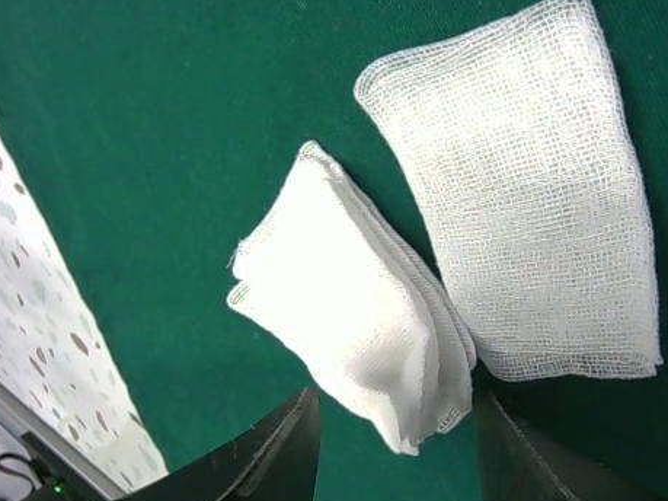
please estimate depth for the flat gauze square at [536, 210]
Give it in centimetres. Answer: The camera is 10.9 cm from the flat gauze square at [536, 210].
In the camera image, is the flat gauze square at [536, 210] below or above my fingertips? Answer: The flat gauze square at [536, 210] appears above the fingertips in the camera image.
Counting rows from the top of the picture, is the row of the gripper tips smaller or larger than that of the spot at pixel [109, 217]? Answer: The row number is larger for the gripper tips.
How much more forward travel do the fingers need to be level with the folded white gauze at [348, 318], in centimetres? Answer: The folded white gauze at [348, 318] is 0.8 cm ahead.
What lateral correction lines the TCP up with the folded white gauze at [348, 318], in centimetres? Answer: I'd say 1.1 cm left.
